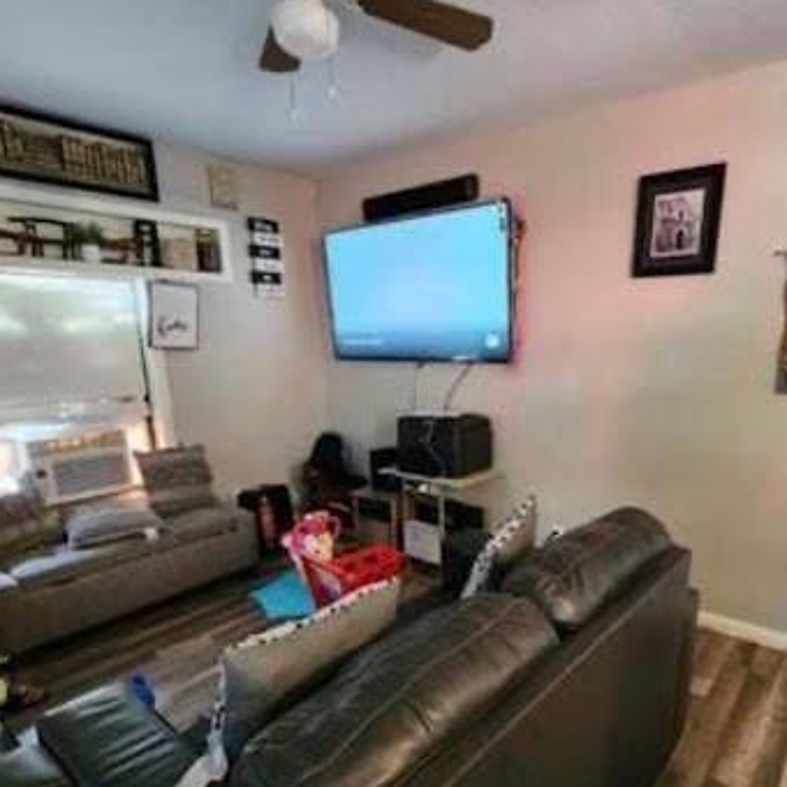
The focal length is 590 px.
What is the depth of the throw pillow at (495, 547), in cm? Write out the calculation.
Edge pixels: (537, 510), (461, 597)
Real size ~ 32.9 cm
Size in pixels = sqrt((537 - 461)**2 + (597 - 510)**2) = 116 px
Distance from the camera = focal length * real size / size in pixels = 590 * 32.9 / 116 = 167.3 cm
